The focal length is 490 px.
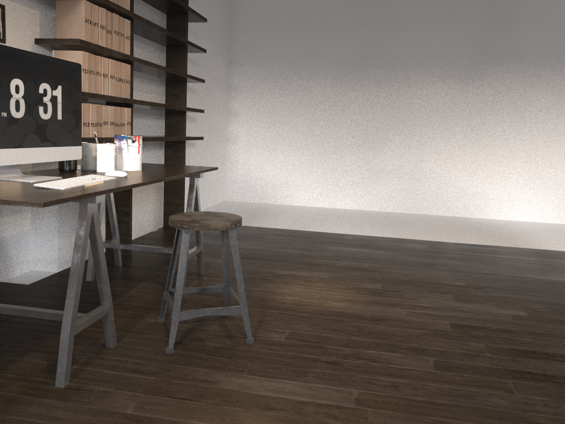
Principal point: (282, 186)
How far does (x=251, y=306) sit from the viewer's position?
251 centimetres

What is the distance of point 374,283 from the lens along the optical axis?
9.83 feet

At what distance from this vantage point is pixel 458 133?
5.65m

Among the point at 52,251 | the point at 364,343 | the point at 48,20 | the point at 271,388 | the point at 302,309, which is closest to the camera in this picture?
the point at 271,388

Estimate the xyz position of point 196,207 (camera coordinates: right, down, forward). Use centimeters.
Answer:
(-51, 12, 288)

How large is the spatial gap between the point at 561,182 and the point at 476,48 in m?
1.79

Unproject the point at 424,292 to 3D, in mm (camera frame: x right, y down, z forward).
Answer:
(831, 622, 2856)

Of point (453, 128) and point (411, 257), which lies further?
point (453, 128)

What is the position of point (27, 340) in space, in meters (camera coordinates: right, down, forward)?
(-1.06, 0.64, 2.02)

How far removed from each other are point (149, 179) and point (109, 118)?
950mm

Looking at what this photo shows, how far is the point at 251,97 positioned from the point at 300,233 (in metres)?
2.33

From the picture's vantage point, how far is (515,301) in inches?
109

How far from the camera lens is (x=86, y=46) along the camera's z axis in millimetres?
2655

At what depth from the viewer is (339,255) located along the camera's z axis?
143 inches

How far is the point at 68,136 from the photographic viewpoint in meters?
2.22

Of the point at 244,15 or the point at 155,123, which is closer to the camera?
the point at 155,123

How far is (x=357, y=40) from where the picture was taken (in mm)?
5750

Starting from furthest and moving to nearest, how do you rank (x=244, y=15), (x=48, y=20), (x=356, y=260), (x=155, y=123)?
1. (x=244, y=15)
2. (x=155, y=123)
3. (x=356, y=260)
4. (x=48, y=20)

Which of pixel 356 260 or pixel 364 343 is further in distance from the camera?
pixel 356 260

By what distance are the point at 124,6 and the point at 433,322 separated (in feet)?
8.43

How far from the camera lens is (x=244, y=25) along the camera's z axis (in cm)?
598

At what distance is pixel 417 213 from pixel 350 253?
2382 mm

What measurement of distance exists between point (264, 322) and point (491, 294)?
56.2 inches
